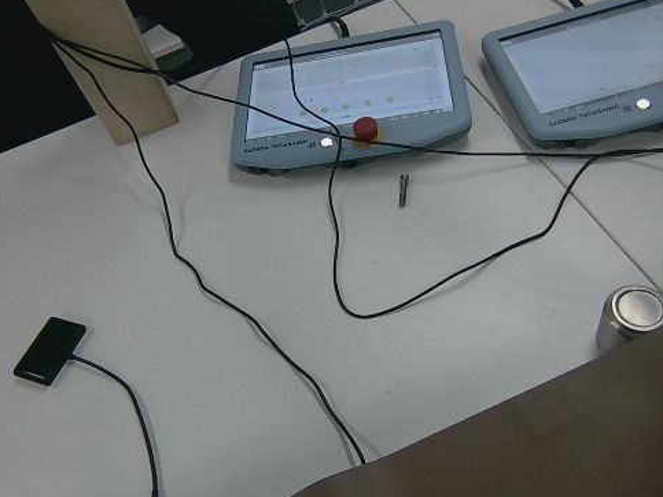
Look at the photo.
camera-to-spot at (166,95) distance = 87 centimeters.
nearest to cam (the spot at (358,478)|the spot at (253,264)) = The spot at (358,478).
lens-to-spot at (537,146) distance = 75 centimeters.
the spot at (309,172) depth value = 80 centimeters.
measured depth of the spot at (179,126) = 90 centimeters.
